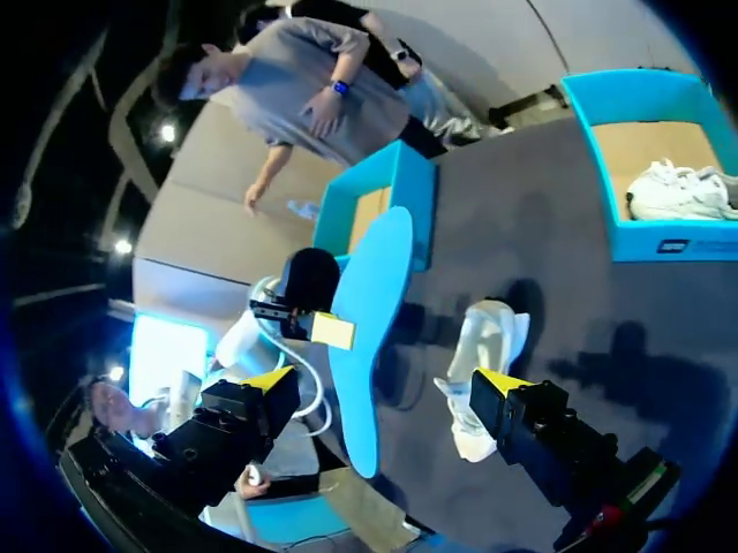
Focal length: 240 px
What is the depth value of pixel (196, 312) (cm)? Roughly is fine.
145 centimetres
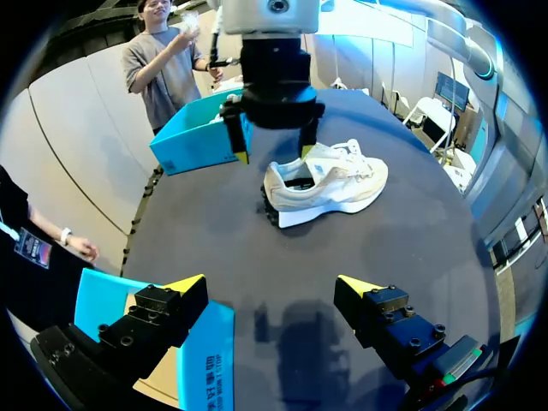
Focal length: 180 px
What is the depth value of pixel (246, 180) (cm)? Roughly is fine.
46 centimetres
